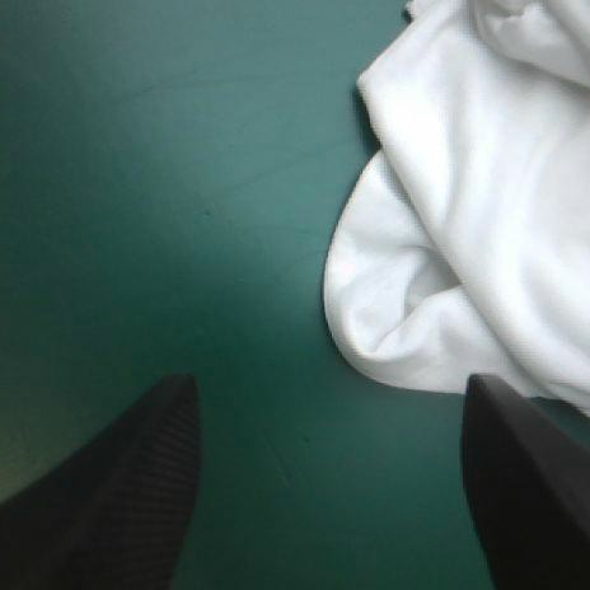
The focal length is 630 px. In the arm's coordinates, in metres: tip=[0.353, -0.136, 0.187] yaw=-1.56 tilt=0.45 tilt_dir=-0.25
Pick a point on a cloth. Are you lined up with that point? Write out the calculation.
Cloth: at (541, 228)
Where the gripper would land: (300, 363)
Offset right in the image ≈ 0.077 m
Offset up in the image ≈ 0.043 m
Image right, in the arm's axes = (cos(yaw), sin(yaw)) = (cos(-1.56), sin(-1.56)) = (0.011, -1.000)
Image up, in the arm's axes = (-sin(yaw), cos(yaw)) = (1.000, 0.011)
Move = offset right × image right + offset up × image up = 0.077 × (0.011, -1.000) + 0.043 × (1.000, 0.011) = (0.044, -0.077) m
New position = tip + move = (0.353, -0.136) + (0.044, -0.077) = (0.397, -0.213) m
Length of the move = √(0.044² + (-0.077)²) = 0.089 m
Lined up (within 0.02 m)? 0.089 ≥ 0.02, so no
